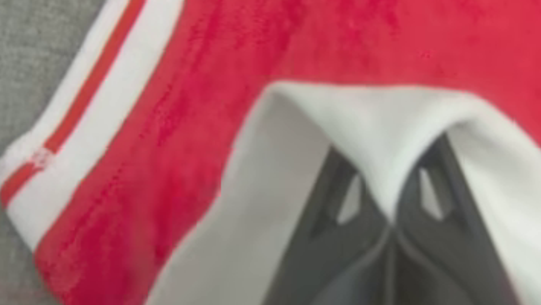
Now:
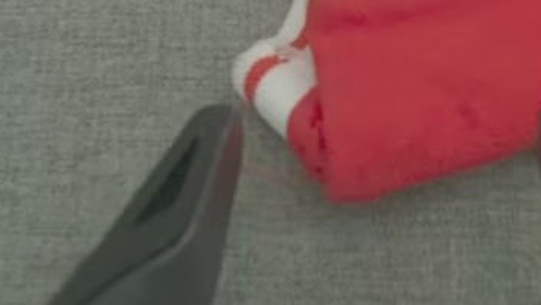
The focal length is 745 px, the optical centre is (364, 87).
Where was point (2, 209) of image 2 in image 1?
out of view
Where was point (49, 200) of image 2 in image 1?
out of view
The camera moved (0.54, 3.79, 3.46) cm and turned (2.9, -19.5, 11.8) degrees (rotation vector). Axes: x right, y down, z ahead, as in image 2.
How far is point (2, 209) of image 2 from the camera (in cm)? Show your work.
Match in image 1: out of view, so can't triangulate
Depth ≈ 13.4 cm
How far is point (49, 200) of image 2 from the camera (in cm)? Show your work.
Match in image 1: out of view, so can't triangulate
Depth ≈ 13.5 cm
